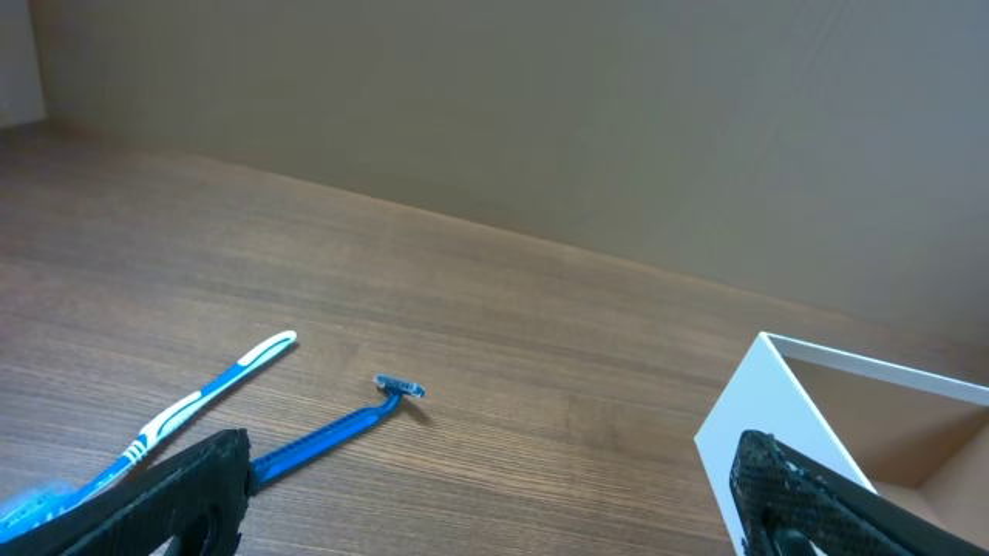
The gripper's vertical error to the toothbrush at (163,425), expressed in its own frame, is 11.8 cm down.
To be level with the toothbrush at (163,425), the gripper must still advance 13.6 cm.
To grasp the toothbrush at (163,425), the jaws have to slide left.
